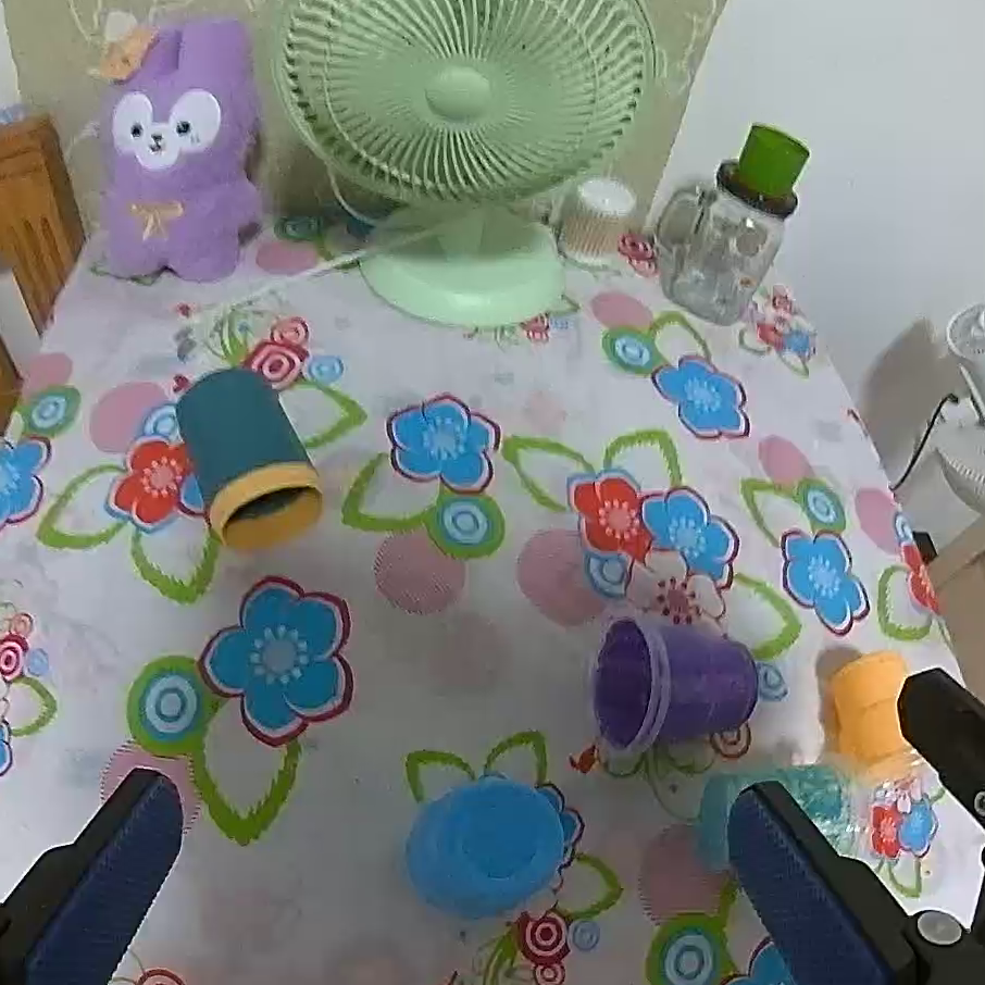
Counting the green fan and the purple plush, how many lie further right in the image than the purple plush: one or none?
one
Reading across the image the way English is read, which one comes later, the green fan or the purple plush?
the green fan
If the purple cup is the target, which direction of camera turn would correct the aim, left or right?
right
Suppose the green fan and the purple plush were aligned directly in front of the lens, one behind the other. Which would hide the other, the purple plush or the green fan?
the green fan
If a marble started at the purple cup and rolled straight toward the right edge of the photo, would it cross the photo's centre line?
no
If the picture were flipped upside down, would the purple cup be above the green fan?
yes
